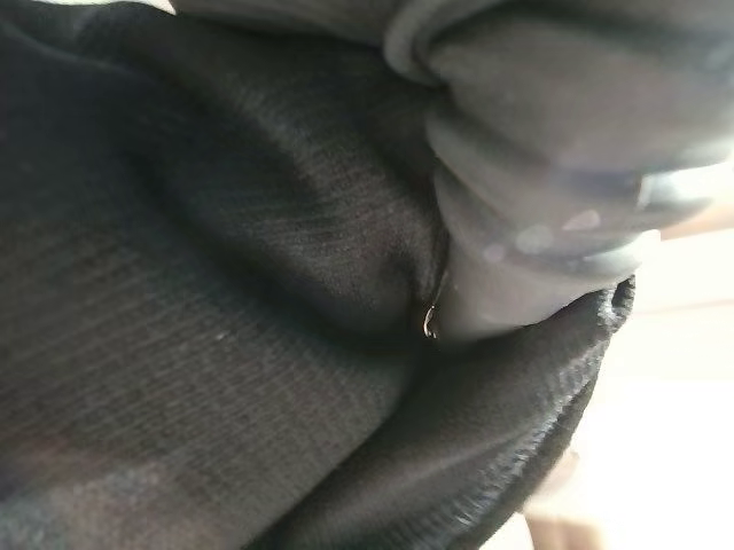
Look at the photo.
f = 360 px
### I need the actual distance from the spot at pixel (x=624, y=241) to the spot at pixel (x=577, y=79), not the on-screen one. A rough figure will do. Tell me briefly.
Around 3 cm, point to point.

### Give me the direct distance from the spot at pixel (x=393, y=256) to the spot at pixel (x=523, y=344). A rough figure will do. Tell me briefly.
Approximately 3 cm.

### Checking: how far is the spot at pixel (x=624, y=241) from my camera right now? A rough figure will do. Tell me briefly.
Close to 7 cm.

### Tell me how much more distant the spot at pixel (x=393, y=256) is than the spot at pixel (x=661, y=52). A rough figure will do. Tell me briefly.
2 cm more distance.

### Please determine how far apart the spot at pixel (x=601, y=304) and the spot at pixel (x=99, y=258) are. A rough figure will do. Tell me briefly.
Close to 8 cm.

